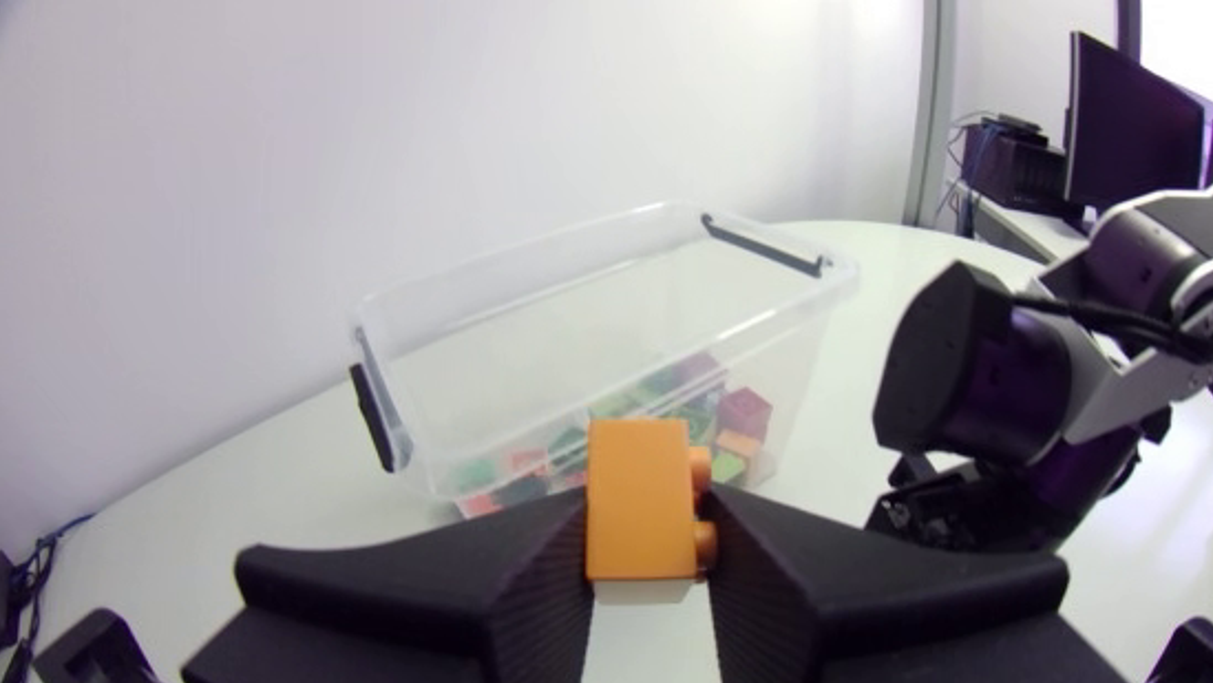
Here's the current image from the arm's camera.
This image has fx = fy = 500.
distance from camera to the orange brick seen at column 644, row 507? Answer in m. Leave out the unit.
0.089

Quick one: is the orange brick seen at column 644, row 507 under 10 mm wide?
no

